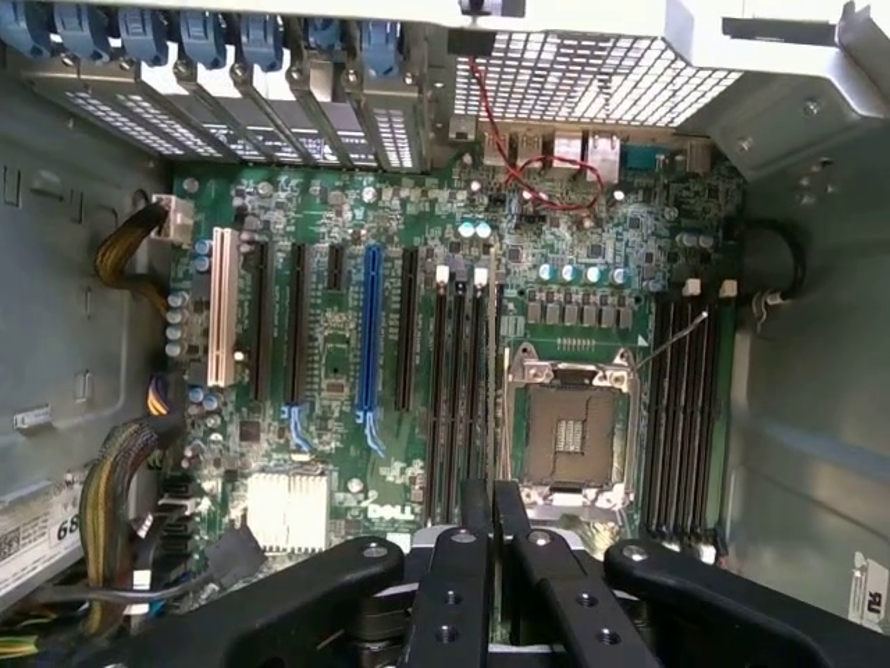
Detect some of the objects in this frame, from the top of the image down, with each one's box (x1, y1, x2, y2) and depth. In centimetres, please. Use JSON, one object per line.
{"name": "blue plastic clip", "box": [54, 3, 111, 63], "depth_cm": 18.0}
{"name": "blue plastic clip", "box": [118, 8, 168, 67], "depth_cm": 18.0}
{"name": "blue plastic clip", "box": [179, 10, 227, 70], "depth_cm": 17.8}
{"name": "blue plastic clip", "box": [241, 14, 284, 72], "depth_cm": 17.9}
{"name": "blue plastic clip", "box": [307, 18, 341, 51], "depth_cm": 18.4}
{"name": "blue plastic clip", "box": [360, 21, 402, 78], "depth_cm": 18.4}
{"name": "green motherboard", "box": [165, 146, 741, 559], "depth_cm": 30.7}
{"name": "black yellow cable bundle", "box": [93, 203, 168, 313], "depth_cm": 23.7}
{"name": "white expansion slot", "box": [207, 228, 239, 387], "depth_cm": 28.9}
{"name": "black memory slot", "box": [249, 242, 274, 402], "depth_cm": 29.8}
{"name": "black memory slot", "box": [284, 244, 310, 405], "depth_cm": 30.0}
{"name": "black expansion slot", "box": [327, 244, 346, 292], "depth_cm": 29.7}
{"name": "blue expansion slot", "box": [356, 245, 384, 423], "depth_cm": 30.2}
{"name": "black memory slot", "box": [395, 248, 420, 412], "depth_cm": 30.0}
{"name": "black memory slot", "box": [442, 281, 467, 523], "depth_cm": 30.7}
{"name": "black memory slot", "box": [424, 285, 448, 523], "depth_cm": 30.7}
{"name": "black memory slot", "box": [462, 288, 488, 479], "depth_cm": 30.9}
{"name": "black memory slot", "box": [642, 301, 670, 534], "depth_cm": 31.2}

